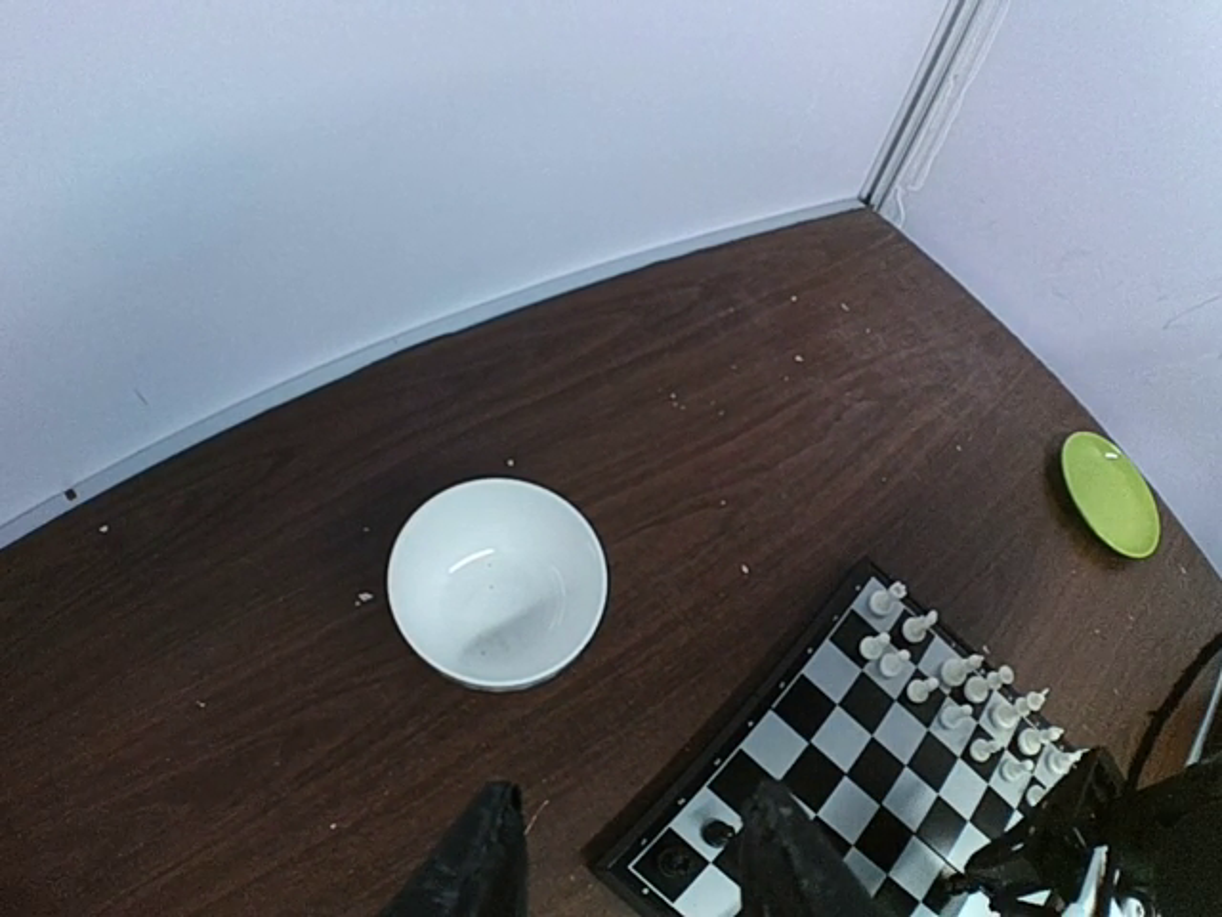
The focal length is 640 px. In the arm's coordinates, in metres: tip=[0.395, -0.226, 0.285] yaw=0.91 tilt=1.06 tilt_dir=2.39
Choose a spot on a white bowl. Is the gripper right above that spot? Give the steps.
White bowl: at (499, 568)
Where the gripper would land: (552, 859)
Gap right in the image ≈ -0.043 m
Gap up in the image ≈ 0.164 m
Image right, in the arm's axes = (cos(yaw), sin(yaw)) = (cos(0.91), sin(0.91)) = (0.614, 0.790)
Image up, in the arm's axes = (-sin(yaw), cos(yaw)) = (-0.790, 0.614)
Move = gap right · image right + gap up · image up = -0.043 · (0.614, 0.790) + 0.164 · (-0.790, 0.614) = (-0.156, 0.067) m
Goal = tip + move = (0.395, -0.226) + (-0.156, 0.067) = (0.239, -0.159) m
Length of the move = √((-0.156)² + 0.067²) = 0.170 m
Lined up (within 0.02 m)? 0.170 ≥ 0.02, so no
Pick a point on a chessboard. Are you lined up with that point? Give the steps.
Chessboard: at (898, 788)
Where the gripper would land: (552, 859)
Gap right in the image ≈ 0.212 m
Gap up in the image ≈ 0.037 m
Image right, in the arm's axes = (cos(yaw), sin(yaw)) = (cos(0.91), sin(0.91)) = (0.614, 0.790)
Image up, in the arm's axes = (-sin(yaw), cos(yaw)) = (-0.790, 0.614)
Move = gap right · image right + gap up · image up = 0.212 · (0.614, 0.790) + 0.037 · (-0.790, 0.614) = (0.101, 0.190) m
Goal = tip + move = (0.395, -0.226) + (0.101, 0.190) = (0.496, -0.036) m
Length of the move = √(0.101² + 0.190²) = 0.215 m
Lined up (within 0.02 m)? 0.215 ≥ 0.02, so no
